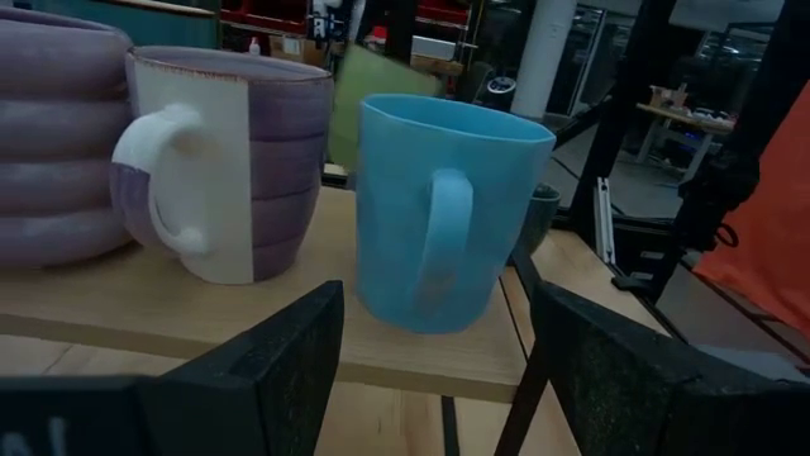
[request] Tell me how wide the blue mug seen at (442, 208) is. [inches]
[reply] 3.0 inches.
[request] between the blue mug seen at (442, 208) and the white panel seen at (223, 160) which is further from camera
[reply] The white panel.
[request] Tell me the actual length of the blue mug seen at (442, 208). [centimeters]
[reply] 12.4 centimeters.
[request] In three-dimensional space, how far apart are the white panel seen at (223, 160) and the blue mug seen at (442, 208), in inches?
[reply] 3.6 inches.
